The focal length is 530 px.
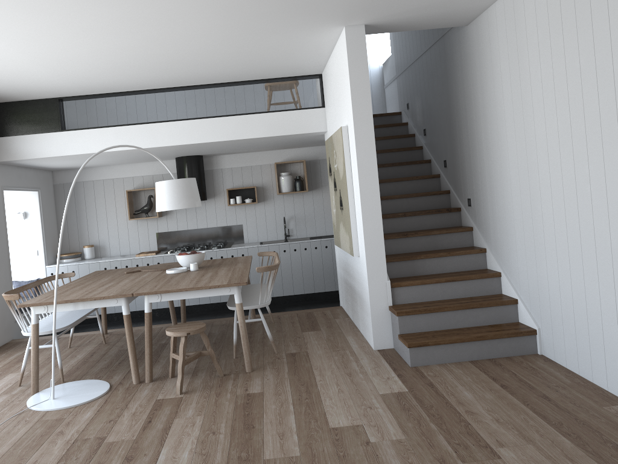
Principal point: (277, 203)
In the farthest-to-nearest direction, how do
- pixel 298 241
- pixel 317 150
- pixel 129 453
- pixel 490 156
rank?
1. pixel 317 150
2. pixel 298 241
3. pixel 490 156
4. pixel 129 453

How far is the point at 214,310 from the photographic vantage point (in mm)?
7740

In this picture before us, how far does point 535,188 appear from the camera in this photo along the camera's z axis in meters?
4.04

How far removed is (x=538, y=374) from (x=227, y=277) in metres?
2.54

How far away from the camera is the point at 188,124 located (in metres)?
6.38

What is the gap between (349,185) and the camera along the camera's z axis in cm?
497

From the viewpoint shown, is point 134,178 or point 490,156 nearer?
point 490,156

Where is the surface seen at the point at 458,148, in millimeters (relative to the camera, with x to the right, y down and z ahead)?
(1859, -560, 5491)

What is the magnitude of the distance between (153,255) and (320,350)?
3720 millimetres

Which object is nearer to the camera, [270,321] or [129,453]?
[129,453]

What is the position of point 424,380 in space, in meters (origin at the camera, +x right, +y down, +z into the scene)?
(1.06, 1.28, 3.85)

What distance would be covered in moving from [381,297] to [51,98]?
176 inches

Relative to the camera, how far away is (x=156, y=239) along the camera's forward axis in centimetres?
827

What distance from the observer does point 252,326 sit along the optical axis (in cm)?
599

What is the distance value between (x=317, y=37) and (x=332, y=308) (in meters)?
3.25

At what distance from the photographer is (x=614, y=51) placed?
302 cm

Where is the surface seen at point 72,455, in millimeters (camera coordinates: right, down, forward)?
(-1224, 1503, 3187)

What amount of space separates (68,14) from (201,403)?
9.59ft

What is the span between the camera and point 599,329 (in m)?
3.40

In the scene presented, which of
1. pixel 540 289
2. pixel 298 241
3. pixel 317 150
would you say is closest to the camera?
pixel 540 289

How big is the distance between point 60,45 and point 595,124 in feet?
13.1

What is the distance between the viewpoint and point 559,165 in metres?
3.68

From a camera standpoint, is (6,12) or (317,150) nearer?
(6,12)
